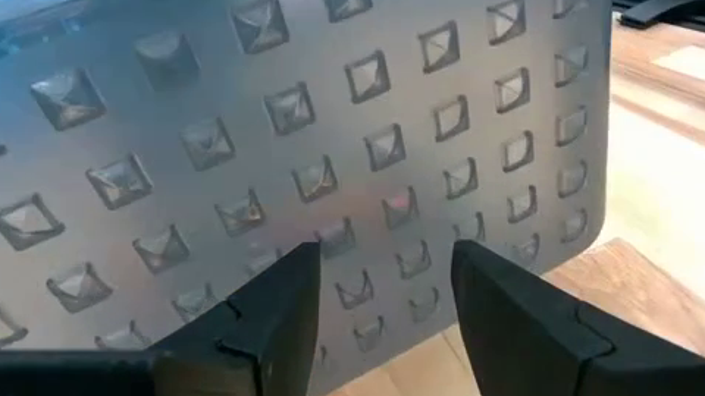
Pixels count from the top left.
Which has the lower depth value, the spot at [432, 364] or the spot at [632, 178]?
the spot at [432, 364]

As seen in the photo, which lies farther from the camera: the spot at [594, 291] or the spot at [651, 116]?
the spot at [651, 116]

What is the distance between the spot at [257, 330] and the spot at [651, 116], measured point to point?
0.290 m

